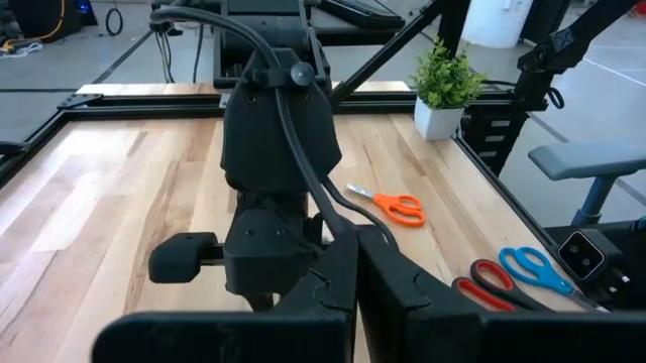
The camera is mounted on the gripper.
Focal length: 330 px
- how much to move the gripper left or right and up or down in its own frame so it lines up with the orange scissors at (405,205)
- 10.3 cm right, then 13.3 cm down
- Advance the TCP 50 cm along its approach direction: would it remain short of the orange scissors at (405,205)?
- no
